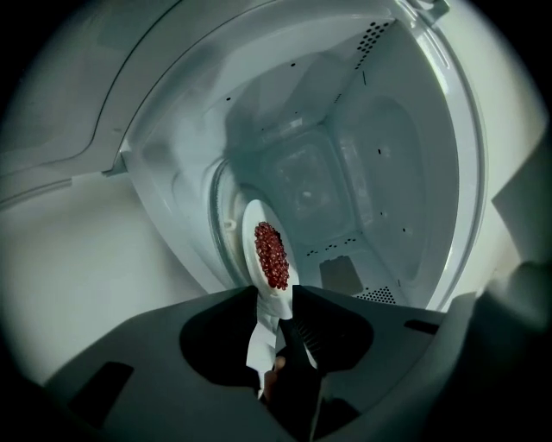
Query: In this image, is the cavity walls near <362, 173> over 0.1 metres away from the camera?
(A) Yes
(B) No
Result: A
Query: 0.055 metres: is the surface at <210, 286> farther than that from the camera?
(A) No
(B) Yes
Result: B
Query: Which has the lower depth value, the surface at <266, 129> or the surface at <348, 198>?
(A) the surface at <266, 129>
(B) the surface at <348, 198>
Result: A
